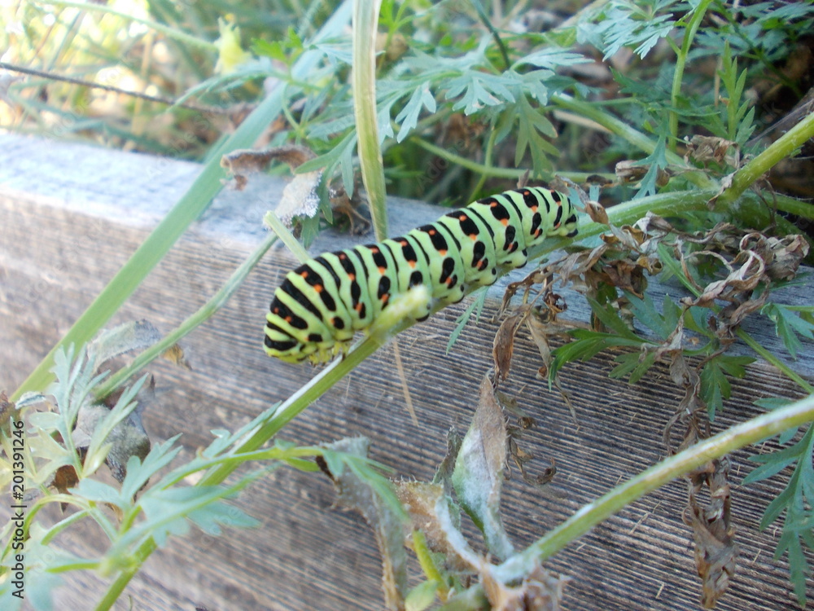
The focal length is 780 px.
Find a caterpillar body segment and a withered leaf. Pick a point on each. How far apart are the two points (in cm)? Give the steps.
Caterpillar body segment: at (409, 265), depth ≈ 9.5 cm
Withered leaf: at (484, 471), depth ≈ 8.5 cm
Gap in the image plane ≈ 2.4 cm
Depth gap = 9.5 - 8.5 = 1.0 cm
Total distance = √(gap in the image plane² + depth gap²) = √(2.4² + 1.0²) = 2.6 cm
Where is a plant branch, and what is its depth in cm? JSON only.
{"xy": [188, 323], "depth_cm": 11.2}
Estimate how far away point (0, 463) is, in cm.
9.7
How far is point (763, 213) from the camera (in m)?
0.109
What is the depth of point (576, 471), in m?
0.102
